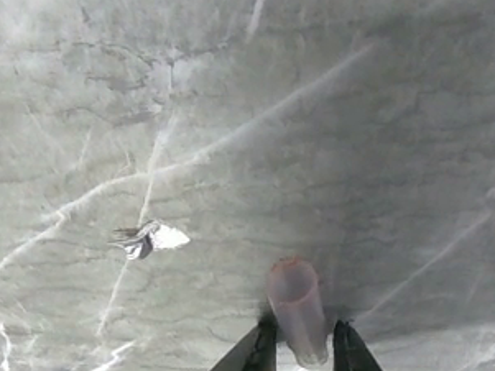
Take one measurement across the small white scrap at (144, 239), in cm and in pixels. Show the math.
True size ≈ 1.1 cm
Edges: (120, 246), (179, 231)
Size in pixels = √((179 − 120)² + (246 − 231)²) = 61 px
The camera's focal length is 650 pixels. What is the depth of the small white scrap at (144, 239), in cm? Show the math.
Distance from the camera = focal length × true size / size in pixels = 650 × 1.1 / 61 = 11.7 cm
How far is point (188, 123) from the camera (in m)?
0.094
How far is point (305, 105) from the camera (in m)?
0.090
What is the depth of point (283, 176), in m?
0.103
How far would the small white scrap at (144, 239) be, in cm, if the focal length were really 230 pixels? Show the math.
Distance from the camera = focal length × true size / size in pixels = 230 × 1.1 / 61 = 4.1 cm
